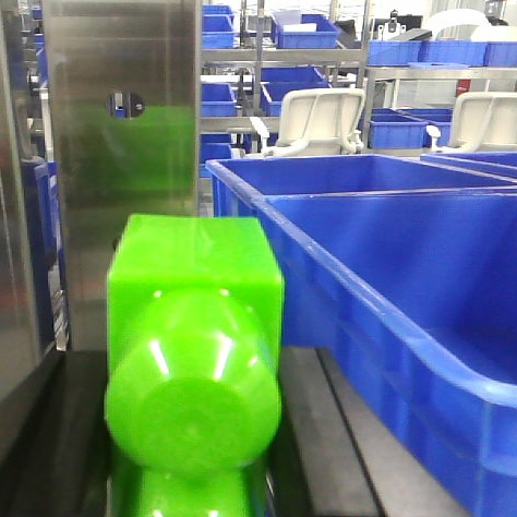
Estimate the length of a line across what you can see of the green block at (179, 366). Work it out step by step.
Real span ~ 2.9 cm
Edges: (107, 365), (278, 368)
Span in the image = sqrt((278 - 107)**2 + (368 - 365)**2) = 171 px
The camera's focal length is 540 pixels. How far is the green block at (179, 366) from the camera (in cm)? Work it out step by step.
Distance = focal length * real span / span in the image = 540 * 2.9 / 171 = 9.2 cm
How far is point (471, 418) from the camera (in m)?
0.21
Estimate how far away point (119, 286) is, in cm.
9.7
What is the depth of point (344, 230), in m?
0.61
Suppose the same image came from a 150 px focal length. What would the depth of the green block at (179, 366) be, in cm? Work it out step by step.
Distance = focal length * real span / span in the image = 150 * 2.9 / 171 = 2.5 cm
